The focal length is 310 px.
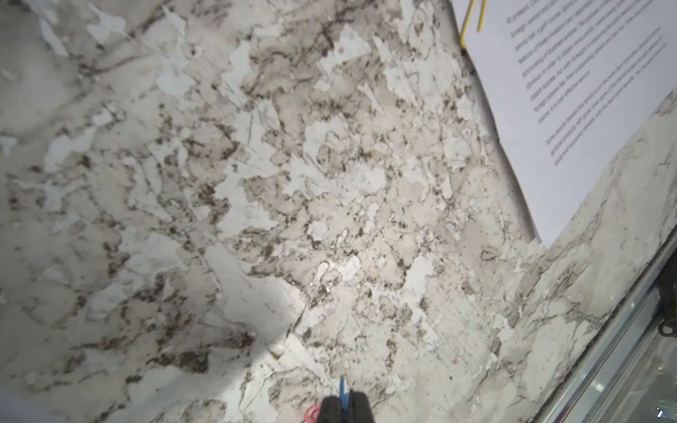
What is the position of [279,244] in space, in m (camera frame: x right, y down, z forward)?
(-0.022, 0.012, 0.117)

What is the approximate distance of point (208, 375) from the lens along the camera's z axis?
0.357ft

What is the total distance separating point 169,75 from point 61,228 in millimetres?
53

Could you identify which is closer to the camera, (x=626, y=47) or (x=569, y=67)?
(x=569, y=67)

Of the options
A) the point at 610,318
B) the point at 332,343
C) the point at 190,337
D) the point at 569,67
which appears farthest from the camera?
the point at 610,318

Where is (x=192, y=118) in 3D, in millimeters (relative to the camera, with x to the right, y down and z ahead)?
(-47, -28, 102)

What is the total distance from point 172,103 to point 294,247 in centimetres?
6.1

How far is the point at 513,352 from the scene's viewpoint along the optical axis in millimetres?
186

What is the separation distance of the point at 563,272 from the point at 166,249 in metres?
0.23

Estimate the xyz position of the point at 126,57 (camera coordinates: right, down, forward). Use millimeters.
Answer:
(-62, -42, 93)

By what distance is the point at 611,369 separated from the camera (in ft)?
0.78

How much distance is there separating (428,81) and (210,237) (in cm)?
11.0

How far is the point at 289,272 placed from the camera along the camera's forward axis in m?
0.12

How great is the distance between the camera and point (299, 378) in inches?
4.91

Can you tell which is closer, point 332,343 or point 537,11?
point 332,343

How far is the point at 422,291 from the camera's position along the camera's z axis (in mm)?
150

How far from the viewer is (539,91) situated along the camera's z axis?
0.17m

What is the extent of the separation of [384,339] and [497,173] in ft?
0.33

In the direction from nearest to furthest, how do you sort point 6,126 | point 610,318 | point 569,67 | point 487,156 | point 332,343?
point 6,126 < point 332,343 < point 487,156 < point 569,67 < point 610,318

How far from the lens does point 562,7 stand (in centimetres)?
17.7

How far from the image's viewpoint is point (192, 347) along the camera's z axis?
106 mm

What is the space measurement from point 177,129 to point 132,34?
0.088 feet

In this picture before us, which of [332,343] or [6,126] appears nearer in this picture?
[6,126]
